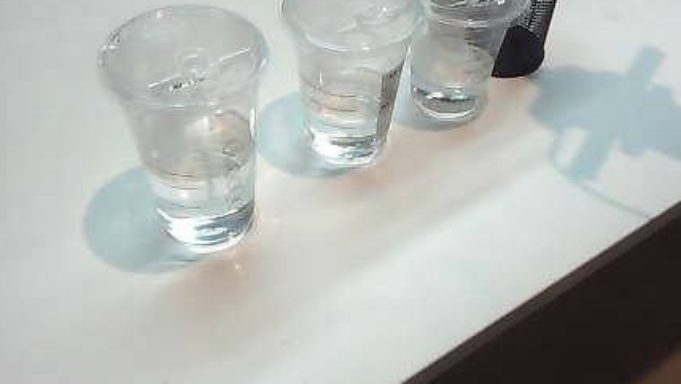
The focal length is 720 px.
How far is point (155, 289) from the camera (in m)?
0.479
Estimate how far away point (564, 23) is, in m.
0.696
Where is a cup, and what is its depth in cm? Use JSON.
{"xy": [182, 67], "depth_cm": 40.5}
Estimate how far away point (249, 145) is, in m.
0.445
